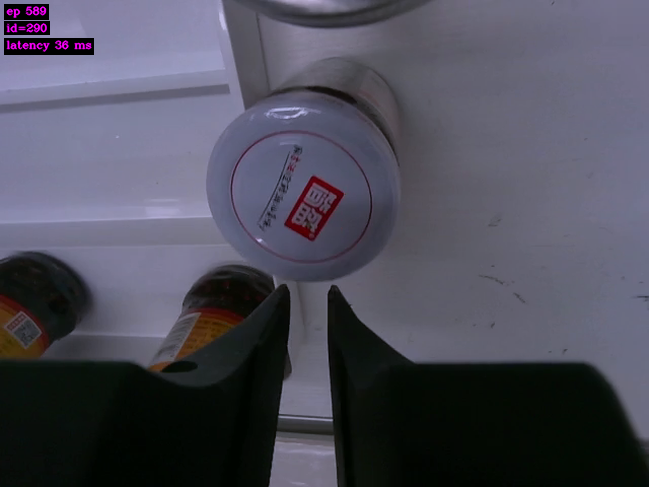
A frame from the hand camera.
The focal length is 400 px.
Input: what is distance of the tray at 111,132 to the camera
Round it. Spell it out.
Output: Twenty-two centimetres
